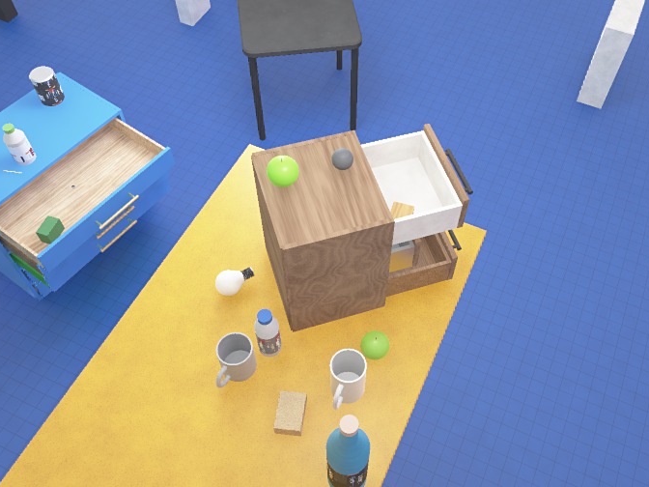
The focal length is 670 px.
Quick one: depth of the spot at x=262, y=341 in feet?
4.5 feet
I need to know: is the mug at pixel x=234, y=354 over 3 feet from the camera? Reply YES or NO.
YES
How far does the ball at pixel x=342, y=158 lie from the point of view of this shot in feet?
4.2 feet
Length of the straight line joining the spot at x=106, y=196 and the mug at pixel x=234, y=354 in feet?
3.0 feet
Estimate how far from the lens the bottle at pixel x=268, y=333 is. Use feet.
4.5 feet
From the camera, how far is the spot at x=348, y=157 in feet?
4.2 feet
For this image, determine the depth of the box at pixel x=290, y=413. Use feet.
4.4 feet
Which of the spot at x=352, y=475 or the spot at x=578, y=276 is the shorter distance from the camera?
The spot at x=352, y=475
